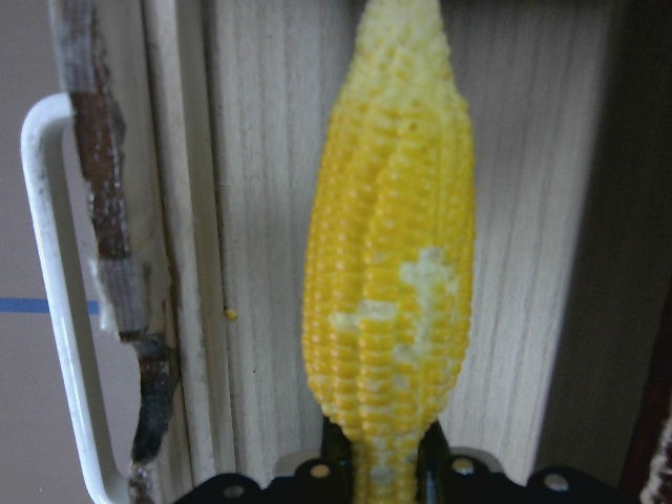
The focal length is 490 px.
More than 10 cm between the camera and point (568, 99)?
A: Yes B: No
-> A: Yes
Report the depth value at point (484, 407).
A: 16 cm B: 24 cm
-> B: 24 cm
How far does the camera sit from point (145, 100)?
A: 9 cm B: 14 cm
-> B: 14 cm
